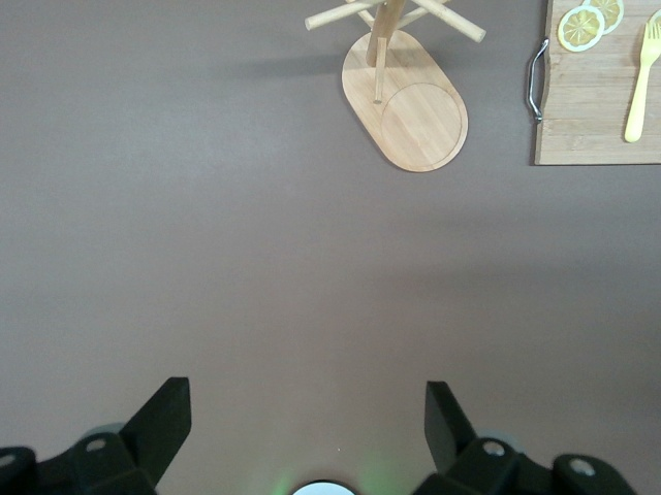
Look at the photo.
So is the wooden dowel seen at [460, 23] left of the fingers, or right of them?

right

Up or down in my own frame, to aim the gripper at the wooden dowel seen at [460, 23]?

up

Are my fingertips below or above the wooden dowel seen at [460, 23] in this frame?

below

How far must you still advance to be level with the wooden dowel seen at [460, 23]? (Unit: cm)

18.0cm

